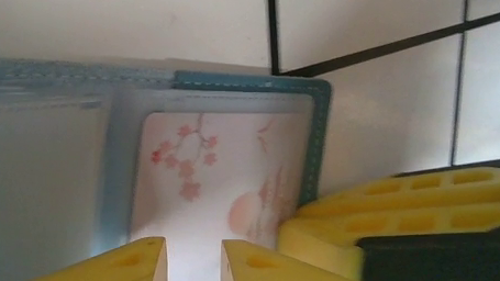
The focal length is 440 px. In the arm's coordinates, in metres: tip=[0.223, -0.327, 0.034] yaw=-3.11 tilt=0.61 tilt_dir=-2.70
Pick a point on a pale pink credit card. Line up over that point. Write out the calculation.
Pale pink credit card: pixel (220, 175)
Going straight down, the gripper lands at: (147, 218)
Offset right in the image ≈ 0.022 m
Offset up in the image ≈ 0.007 m
Image right, in the arm's axes = (cos(yaw), sin(yaw)) = (cos(-3.11), sin(-3.11)) = (-1.000, -0.032)
Image up, in the arm's axes = (-sin(yaw), cos(yaw)) = (0.032, -1.000)
Move = offset right × image right + offset up × image up = 0.022 × (-1.000, -0.032) + 0.007 × (0.032, -1.000) = (-0.022, -0.008) m
Goal = tip + move = (0.223, -0.327) + (-0.022, -0.008) = (0.201, -0.335) m
Distance to move = √((-0.022)² + (-0.008)²) = 0.023 m
Lined up to begin with (within 0.02 m)? 0.023 ≥ 0.02, so no
